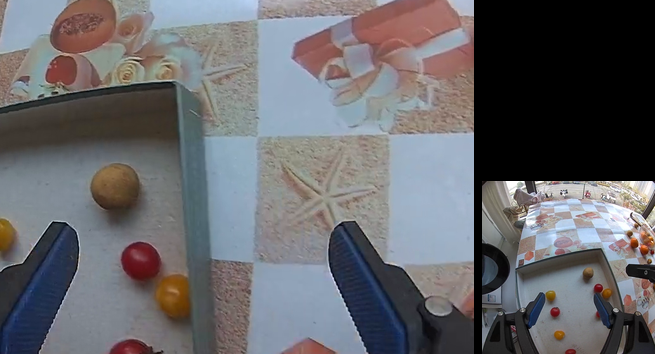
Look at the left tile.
* **the brown longan at x=115, y=186 width estimate:** 1.0 inches.
* **spatial distance the brown longan at x=115, y=186 to the shallow white-lined box at x=193, y=174:** 1.6 inches.
* **depth reading for the brown longan at x=115, y=186:** 7.4 inches.
